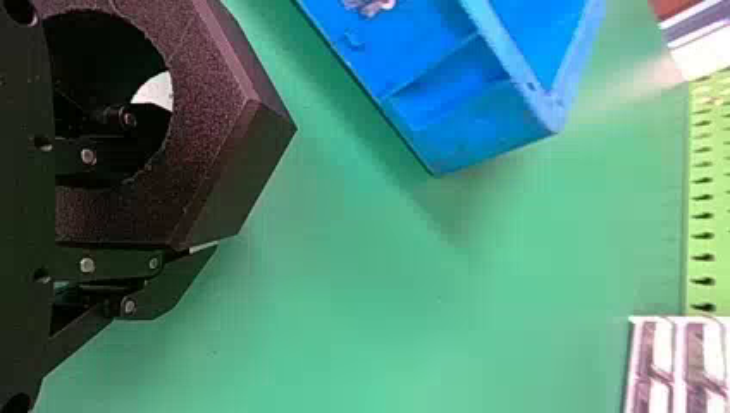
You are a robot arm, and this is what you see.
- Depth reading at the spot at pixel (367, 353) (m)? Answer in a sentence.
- Along the camera's viewing axis, the spot at pixel (367, 353) is 0.234 metres out.
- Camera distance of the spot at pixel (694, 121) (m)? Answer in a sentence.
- The spot at pixel (694, 121) has a depth from the camera of 0.844 metres.
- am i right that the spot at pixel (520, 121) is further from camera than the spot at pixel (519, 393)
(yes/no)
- no
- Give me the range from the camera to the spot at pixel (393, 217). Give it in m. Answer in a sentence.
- In this image, the depth of the spot at pixel (393, 217) is roughly 0.273 metres.
